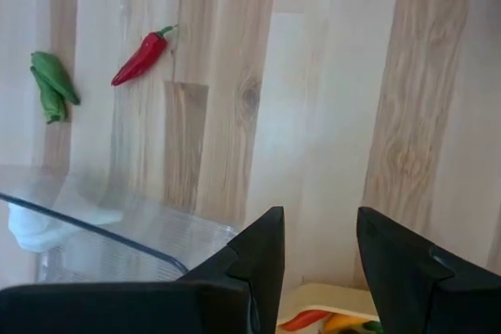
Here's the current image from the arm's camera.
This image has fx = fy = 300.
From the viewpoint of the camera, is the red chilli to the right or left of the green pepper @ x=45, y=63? Right
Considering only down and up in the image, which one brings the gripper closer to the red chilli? Up
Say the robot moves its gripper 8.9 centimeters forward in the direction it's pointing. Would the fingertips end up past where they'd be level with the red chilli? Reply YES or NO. NO
